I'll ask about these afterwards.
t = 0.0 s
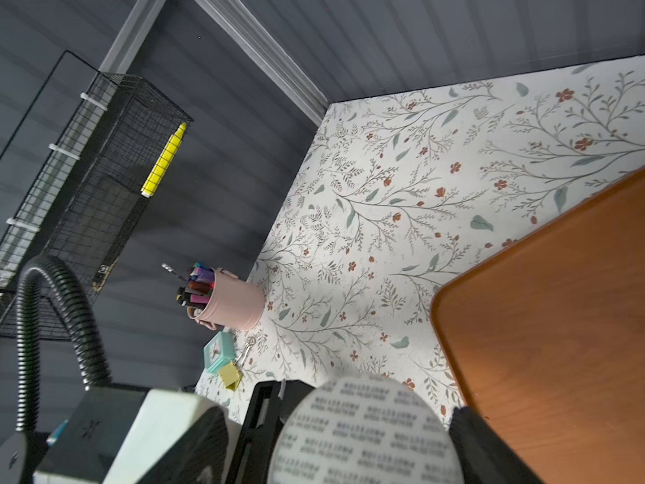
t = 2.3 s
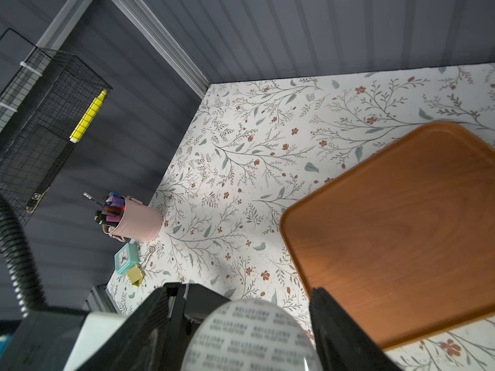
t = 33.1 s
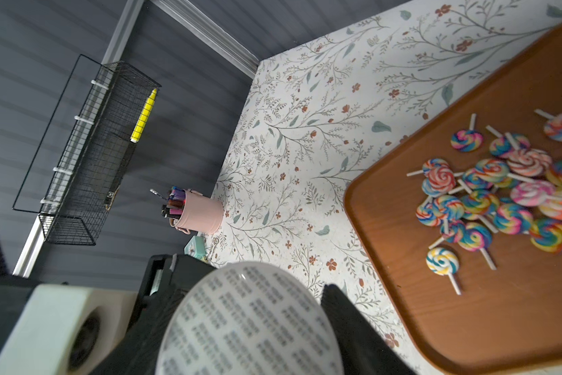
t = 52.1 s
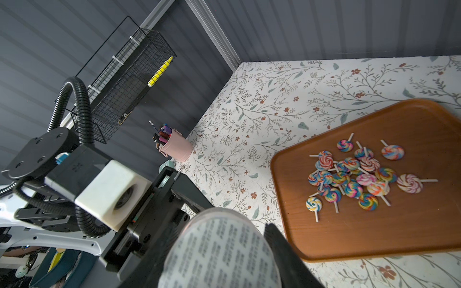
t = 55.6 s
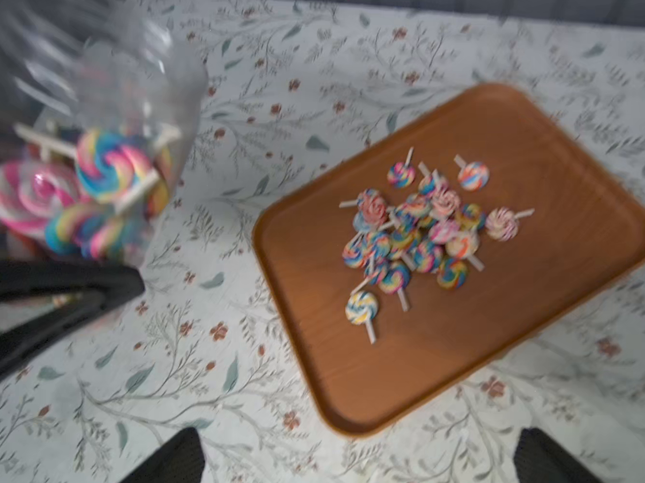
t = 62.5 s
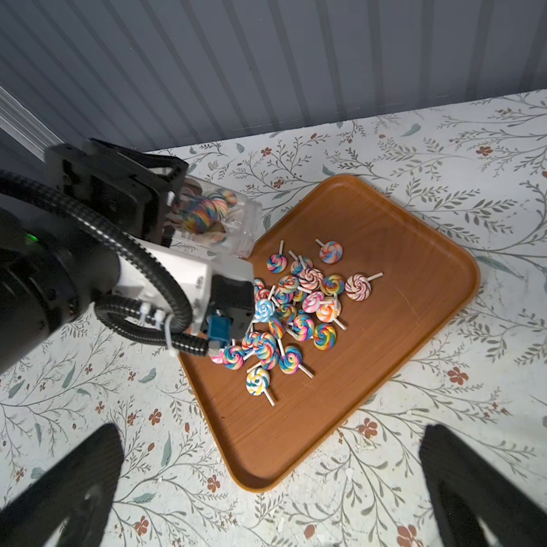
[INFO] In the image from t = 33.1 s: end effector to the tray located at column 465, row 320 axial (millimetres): 75
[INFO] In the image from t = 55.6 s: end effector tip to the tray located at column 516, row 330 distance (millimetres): 200
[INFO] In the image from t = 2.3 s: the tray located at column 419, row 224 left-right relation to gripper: right
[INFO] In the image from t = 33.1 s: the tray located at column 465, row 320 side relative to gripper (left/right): right
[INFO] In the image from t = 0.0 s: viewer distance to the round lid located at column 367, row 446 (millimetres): 77
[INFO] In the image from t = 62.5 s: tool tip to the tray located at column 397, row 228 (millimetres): 303
